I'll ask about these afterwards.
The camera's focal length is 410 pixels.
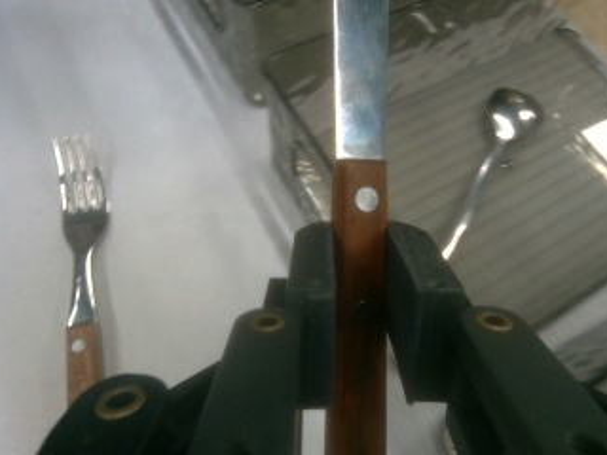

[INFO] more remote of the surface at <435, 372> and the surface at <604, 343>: The surface at <604, 343>.
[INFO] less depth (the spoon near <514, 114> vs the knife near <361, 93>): The knife.
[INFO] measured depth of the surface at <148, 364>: 20.3 centimetres.
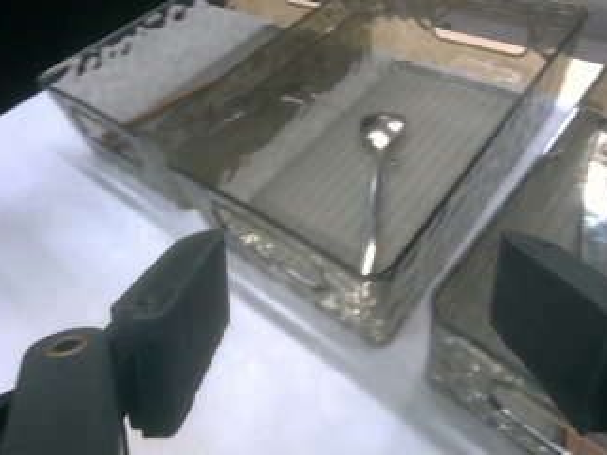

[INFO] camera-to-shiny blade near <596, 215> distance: 25.6 centimetres.
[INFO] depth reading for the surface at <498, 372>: 14.9 centimetres.
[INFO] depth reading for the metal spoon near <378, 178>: 30.8 centimetres.
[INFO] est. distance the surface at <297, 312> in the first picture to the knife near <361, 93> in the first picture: 4.9 centimetres.
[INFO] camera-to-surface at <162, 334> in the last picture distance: 6.5 centimetres.
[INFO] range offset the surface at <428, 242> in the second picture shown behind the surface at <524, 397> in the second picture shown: 5.1 centimetres.
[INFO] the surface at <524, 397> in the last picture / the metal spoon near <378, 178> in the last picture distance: 19.0 centimetres.
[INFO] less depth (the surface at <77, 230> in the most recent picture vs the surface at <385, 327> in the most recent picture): The surface at <385, 327> in the most recent picture.
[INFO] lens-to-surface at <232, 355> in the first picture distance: 5.9 centimetres.
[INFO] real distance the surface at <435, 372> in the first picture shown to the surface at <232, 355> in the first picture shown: 3.5 centimetres.
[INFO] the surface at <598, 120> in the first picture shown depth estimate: 27.3 centimetres.
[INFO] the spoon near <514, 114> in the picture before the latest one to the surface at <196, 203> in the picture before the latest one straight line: 21.4 centimetres.
